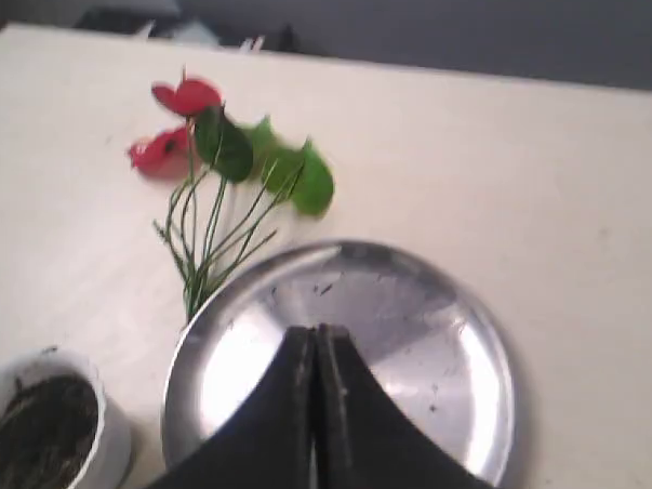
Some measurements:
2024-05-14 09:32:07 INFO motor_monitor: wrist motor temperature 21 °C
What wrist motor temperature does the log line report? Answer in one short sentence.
The log reports a wrist motor temperature of 21 °C.
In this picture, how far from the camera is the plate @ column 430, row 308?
0.431 meters.
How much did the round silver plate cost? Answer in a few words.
Can't tell from the photo
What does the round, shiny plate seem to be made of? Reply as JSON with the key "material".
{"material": "metal"}
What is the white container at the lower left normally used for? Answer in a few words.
Growing plants
